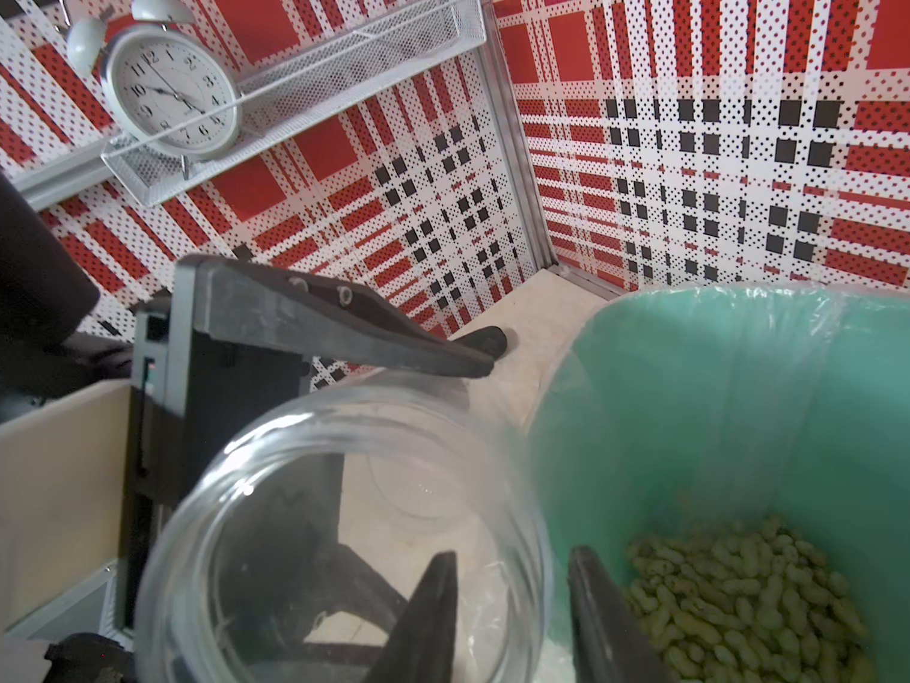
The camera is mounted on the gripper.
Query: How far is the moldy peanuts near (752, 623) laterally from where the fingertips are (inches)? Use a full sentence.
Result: Lining my fingers up with the moldy peanuts near (752, 623) takes a sideways move of 7.4 inches to the right.
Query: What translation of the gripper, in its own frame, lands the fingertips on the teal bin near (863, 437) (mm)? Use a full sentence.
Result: Using the gripper's own axes, the move from the fingertips to the teal bin near (863, 437) is 218 millimetres to the right, 66 millimetres down and 141 millimetres forward.
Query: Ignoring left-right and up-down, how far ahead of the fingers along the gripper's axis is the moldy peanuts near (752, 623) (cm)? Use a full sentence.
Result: The forward distance from the fingertips along the gripper's axis to the moldy peanuts near (752, 623) is 13.4 centimetres.
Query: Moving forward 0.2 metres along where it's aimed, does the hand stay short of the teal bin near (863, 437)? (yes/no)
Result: No.
